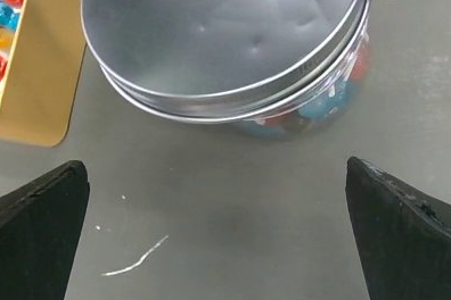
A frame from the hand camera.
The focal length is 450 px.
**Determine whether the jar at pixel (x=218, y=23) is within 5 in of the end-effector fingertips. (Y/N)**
Y.

